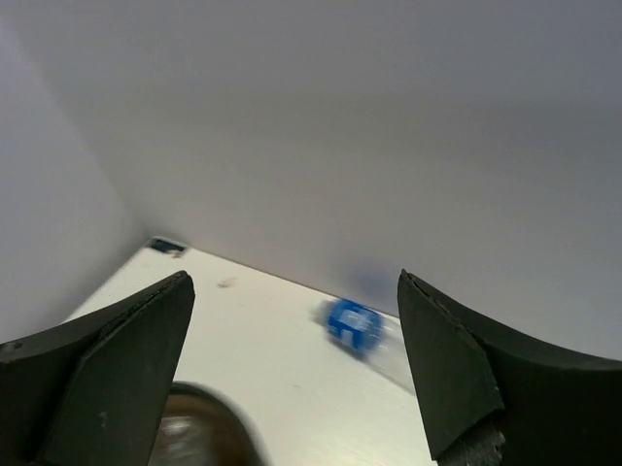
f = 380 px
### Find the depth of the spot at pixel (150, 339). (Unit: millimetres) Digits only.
109

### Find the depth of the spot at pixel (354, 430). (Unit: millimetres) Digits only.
502

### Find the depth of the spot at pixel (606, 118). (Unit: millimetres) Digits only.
288

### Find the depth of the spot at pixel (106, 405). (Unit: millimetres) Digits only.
86

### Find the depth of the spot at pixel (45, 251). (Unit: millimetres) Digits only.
733

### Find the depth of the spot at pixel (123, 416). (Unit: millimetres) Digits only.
94

